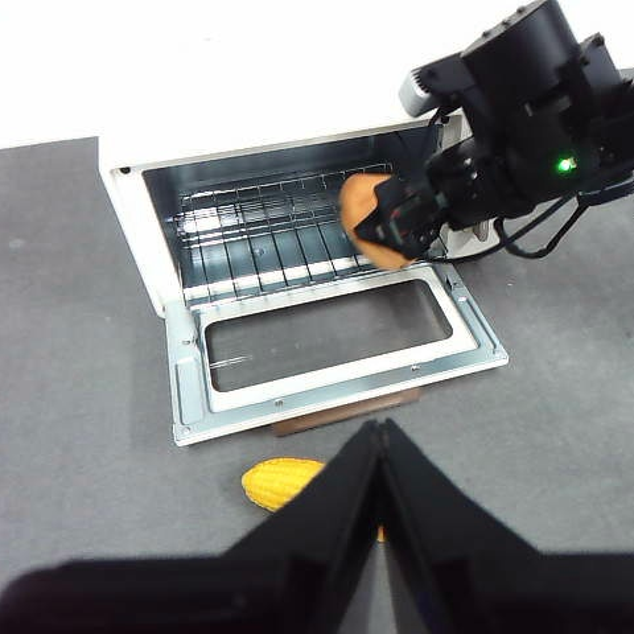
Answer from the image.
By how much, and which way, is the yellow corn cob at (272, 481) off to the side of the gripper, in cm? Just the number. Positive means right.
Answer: -8.2
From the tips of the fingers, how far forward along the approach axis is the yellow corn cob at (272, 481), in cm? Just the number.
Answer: 28.4
